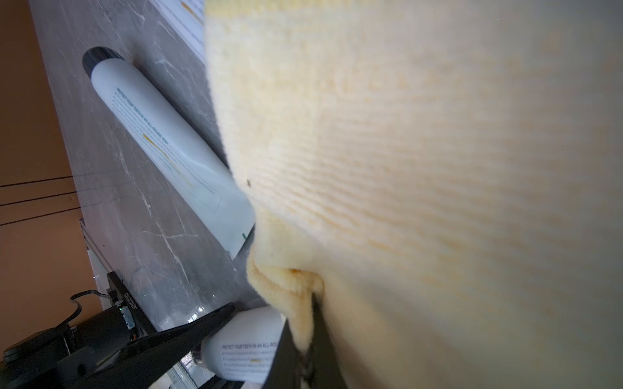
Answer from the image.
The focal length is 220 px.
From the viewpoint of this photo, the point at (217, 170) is 5.0 in away.
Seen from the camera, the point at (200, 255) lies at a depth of 7.2 in.
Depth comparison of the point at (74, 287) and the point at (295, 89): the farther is the point at (74, 287).
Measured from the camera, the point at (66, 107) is 14.4 in away.
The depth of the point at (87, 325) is 12.8 in.
